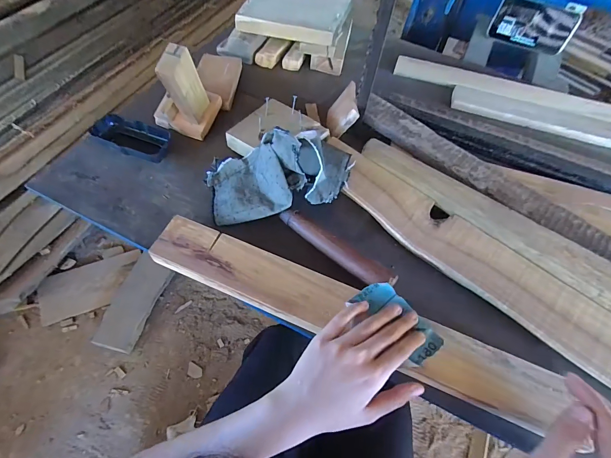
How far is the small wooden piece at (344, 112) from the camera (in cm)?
49.1
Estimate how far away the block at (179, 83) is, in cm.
42.7
